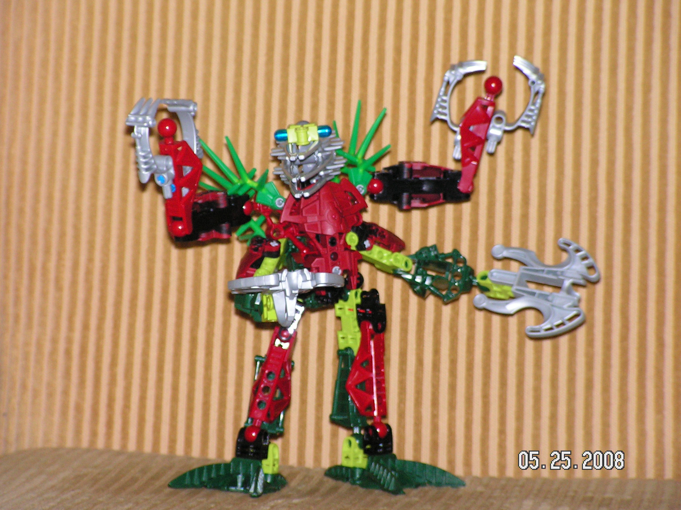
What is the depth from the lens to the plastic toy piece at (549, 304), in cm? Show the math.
Edge pixels: (488, 276), (599, 276)
Physical size across the view ≈ 6.1 cm
Size in pixels = 599 - 488 = 111 px
Focal length ≈ 3440 px
Depth = focal length × physical size / size in pixels = 3440 × 6.1 / 111 = 189.0 cm
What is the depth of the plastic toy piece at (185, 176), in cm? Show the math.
Edge pixels: (143, 98), (222, 239)
Physical size across the view ≈ 8.7 cm
Size in pixels = √((222 - 143)² + (239 - 98)²) = 162 px
Depth = focal length × physical size / size in pixels = 3440 × 8.7 / 162 = 184.7 cm
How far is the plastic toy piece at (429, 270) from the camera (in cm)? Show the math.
Edge pixels: (411, 254), (456, 298)
Physical size across the view ≈ 3.5 cm
Size in pixels = √((456 - 411)² + (298 - 254)²) = 63 px
Depth = focal length × physical size / size in pixels = 3440 × 3.5 / 63 = 191.1 cm
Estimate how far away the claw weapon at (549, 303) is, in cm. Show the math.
Edge pixels: (487, 276), (600, 276)
Physical size across the view ≈ 6.2 cm
Size in pixels = 600 - 487 = 113 px
Depth = focal length × physical size / size in pixels = 3440 × 6.2 / 113 = 188.7 cm
